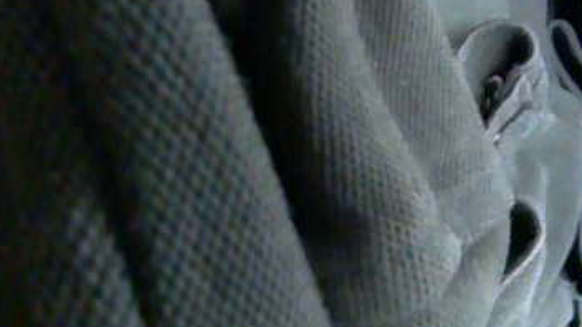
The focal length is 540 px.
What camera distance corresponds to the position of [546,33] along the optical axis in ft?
0.642

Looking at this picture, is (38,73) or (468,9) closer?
(38,73)

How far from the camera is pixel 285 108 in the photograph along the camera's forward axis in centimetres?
7.4

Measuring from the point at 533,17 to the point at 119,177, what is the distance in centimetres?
17.7

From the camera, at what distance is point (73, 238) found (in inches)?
2.39

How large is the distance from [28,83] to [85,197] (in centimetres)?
1.4

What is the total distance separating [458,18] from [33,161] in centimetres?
13.0

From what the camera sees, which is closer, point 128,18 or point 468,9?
point 128,18

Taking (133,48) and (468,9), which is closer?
(133,48)

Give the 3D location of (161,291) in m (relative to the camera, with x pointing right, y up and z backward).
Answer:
(-0.014, -0.014, -0.061)

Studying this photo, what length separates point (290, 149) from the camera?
2.92 inches

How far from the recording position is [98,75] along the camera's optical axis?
0.198 ft

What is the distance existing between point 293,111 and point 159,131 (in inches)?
0.77

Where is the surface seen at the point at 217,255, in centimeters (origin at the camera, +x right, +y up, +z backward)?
(-0.8, -1.0, -6.2)

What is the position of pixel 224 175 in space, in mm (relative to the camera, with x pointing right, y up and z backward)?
(-7, -2, -63)

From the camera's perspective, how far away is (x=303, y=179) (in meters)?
0.074

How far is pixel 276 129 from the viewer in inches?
2.93

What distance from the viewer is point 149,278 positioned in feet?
0.199

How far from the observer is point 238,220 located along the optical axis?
0.063 metres
